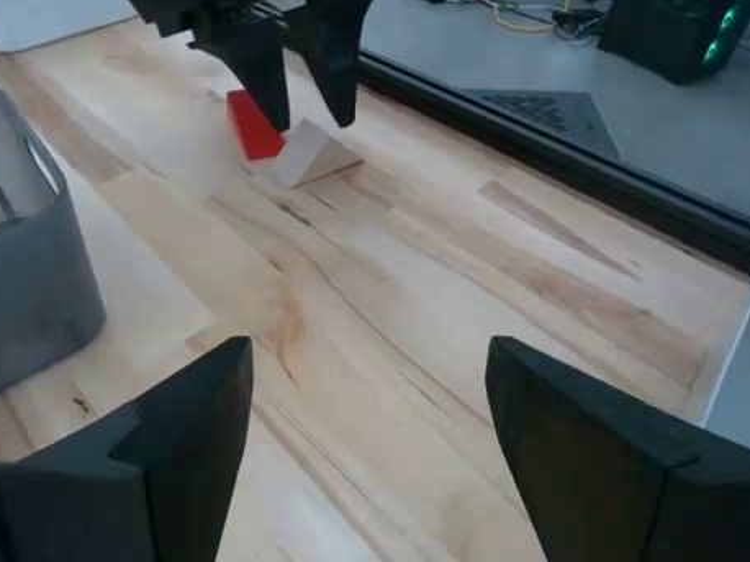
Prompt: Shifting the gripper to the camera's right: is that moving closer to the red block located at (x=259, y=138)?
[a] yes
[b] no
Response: b

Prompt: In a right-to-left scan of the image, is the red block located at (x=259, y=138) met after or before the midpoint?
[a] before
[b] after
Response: b

